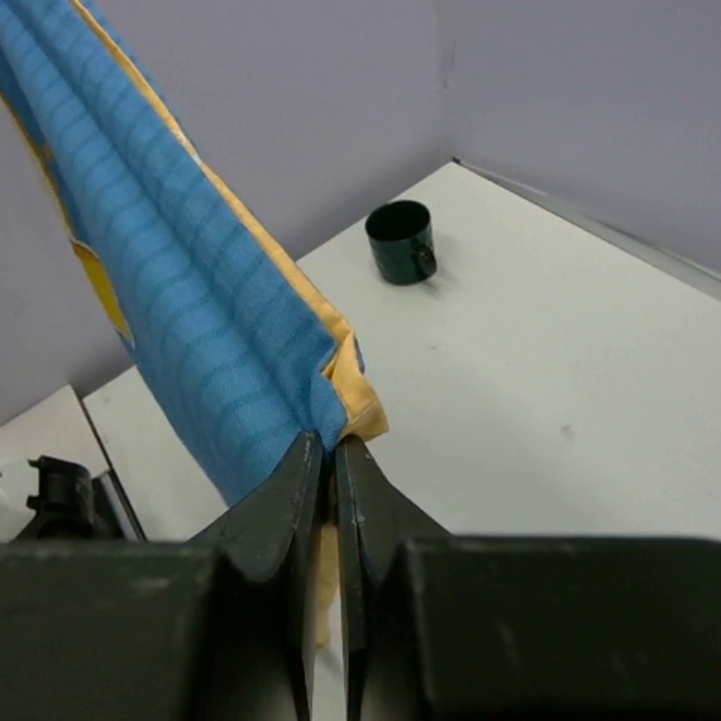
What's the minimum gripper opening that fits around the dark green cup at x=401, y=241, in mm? About 84 millimeters.
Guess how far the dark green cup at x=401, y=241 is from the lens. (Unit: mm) The depth is 774 millimeters.
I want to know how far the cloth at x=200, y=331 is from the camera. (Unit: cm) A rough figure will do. Around 18 centimeters.
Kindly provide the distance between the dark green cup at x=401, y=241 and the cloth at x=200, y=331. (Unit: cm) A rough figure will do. 62 centimeters or so.
